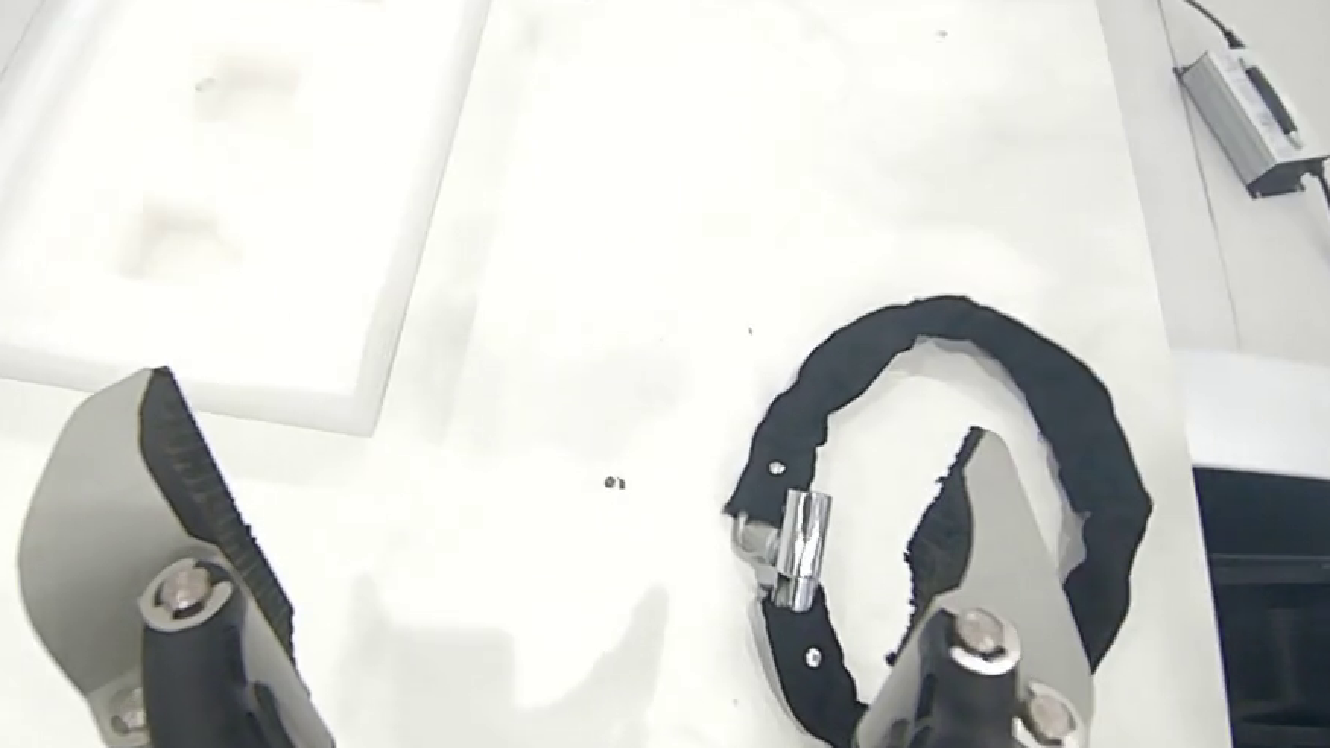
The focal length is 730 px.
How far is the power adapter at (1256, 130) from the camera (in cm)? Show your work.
True span ≈ 29.7 cm
Edge pixels: (1200, 56), (1300, 188)
Span in the image = √((1300 − 1200)² + (188 − 56)²) = 166 px
Depth = focal length × true span / span in the image = 730 × 29.7 / 166 = 130.6 cm
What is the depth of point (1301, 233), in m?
1.214
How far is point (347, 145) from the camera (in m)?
0.346
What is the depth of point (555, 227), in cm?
37.8
